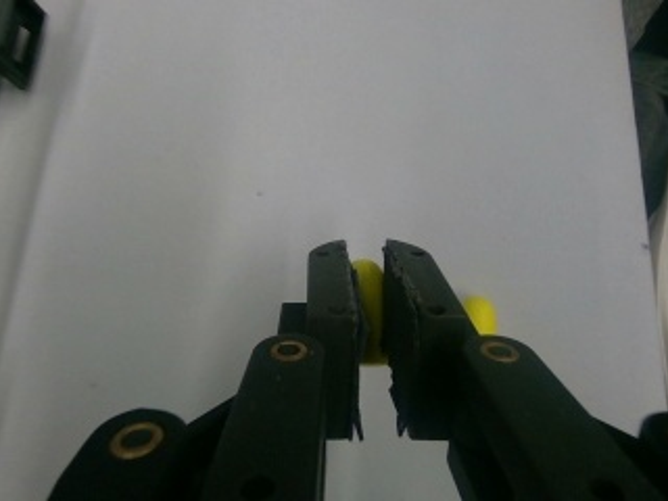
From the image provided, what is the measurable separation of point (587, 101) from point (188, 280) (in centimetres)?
15.4

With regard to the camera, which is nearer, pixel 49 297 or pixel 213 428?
pixel 213 428

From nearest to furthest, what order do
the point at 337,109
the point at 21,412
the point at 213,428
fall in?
1. the point at 213,428
2. the point at 21,412
3. the point at 337,109

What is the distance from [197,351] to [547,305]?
112 millimetres

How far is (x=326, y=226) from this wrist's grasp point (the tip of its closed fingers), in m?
0.04

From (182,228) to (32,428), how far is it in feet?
0.23

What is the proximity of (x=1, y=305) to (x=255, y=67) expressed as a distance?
110mm

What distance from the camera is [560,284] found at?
0.492 ft

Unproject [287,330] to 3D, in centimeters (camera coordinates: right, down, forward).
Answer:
(-0.9, 1.5, 8.5)

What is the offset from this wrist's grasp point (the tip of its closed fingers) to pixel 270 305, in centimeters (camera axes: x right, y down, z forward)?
(-2.7, 0.9, 2.6)

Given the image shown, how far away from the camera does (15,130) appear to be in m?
0.14

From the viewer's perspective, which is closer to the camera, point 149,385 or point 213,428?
point 213,428

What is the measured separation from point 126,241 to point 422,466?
0.11 m

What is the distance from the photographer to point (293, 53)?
6.27 inches

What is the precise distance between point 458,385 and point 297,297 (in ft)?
0.24

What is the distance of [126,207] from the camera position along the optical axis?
0.14 meters

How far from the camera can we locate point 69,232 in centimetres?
13.8

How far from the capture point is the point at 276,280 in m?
0.14

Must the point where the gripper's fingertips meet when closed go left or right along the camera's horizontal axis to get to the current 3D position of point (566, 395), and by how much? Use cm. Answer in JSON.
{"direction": "right", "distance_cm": 2.4}

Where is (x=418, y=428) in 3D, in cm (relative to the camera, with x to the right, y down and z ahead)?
(1.5, 3.1, 7.8)

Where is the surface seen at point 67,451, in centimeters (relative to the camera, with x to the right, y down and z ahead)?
(-7.5, 5.7, 12.5)

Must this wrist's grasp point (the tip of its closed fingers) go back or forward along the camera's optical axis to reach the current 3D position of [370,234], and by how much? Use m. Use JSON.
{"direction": "forward", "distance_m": 0.034}

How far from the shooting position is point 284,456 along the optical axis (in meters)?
0.05

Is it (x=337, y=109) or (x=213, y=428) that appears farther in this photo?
(x=337, y=109)

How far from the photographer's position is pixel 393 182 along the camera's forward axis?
152 mm

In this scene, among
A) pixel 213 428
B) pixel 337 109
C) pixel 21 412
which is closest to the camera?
pixel 213 428

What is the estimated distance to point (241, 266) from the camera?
14.1 centimetres
